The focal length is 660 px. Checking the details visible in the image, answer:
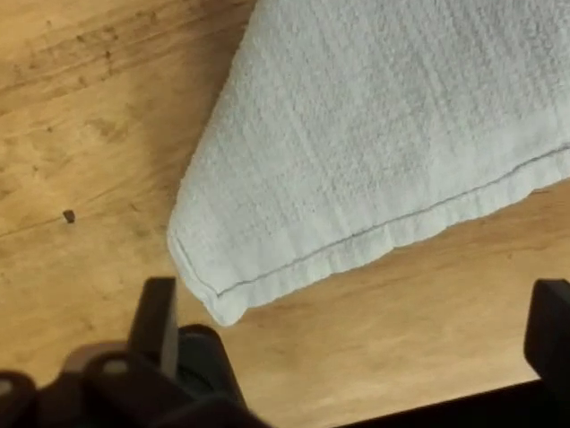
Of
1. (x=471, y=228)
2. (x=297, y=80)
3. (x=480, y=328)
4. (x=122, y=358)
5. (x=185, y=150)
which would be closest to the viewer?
(x=122, y=358)

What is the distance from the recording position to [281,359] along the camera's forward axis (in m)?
0.322

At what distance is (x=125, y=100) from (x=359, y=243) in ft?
0.380

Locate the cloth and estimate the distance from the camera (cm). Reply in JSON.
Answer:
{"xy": [462, 65], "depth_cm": 25.2}

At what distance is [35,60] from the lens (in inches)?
9.66

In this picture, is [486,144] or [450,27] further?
[486,144]

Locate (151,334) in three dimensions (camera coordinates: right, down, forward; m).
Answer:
(-0.026, 0.024, 0.128)

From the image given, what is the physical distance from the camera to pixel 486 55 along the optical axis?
25.2 centimetres

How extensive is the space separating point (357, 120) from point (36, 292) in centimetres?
16.1

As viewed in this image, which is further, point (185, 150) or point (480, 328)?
point (480, 328)

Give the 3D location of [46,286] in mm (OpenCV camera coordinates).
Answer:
(-108, 33, 290)

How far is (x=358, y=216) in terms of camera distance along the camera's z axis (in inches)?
11.06

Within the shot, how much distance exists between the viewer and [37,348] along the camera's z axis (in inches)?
11.99

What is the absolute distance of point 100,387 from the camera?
0.351 ft

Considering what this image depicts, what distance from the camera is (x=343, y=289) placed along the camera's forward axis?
30.6cm

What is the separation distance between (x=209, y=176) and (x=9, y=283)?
110mm

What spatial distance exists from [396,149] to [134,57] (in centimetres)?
10.8

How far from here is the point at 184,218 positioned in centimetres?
26.4
